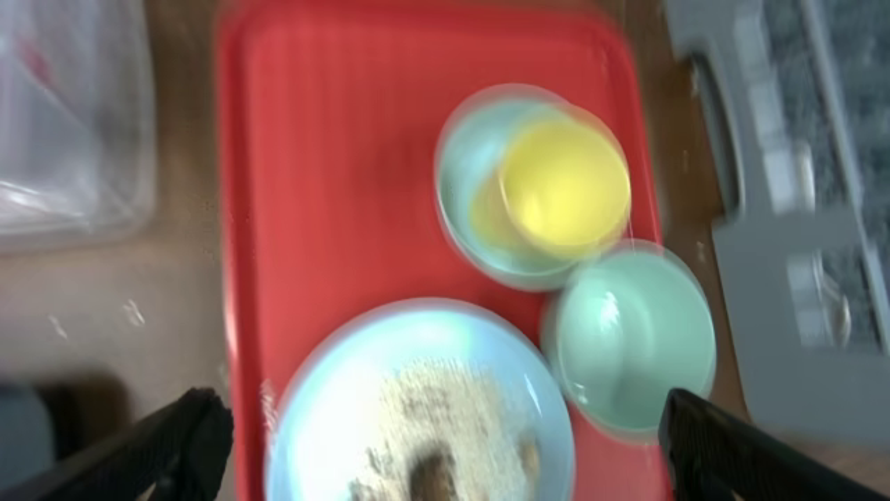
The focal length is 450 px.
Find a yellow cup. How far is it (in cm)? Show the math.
Position in the image: (551, 202)
Opposite edges: (504, 156), (621, 234)
Span in the image = √((621 - 504)² + (234 - 156)²) = 141 px
True span ≈ 7.7 cm
Depth = focal length × true span / span in the image = 450 × 7.7 / 141 = 24.6 cm
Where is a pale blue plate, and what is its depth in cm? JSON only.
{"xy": [415, 329], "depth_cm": 27.9}
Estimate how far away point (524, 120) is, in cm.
29.1
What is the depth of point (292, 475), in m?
0.25
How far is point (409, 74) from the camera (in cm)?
31.7
